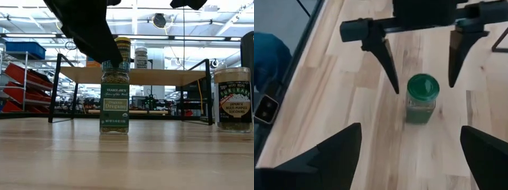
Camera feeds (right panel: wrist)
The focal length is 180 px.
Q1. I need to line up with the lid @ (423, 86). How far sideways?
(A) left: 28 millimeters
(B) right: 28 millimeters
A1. B

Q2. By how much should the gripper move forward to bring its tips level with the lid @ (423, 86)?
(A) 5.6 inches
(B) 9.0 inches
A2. A

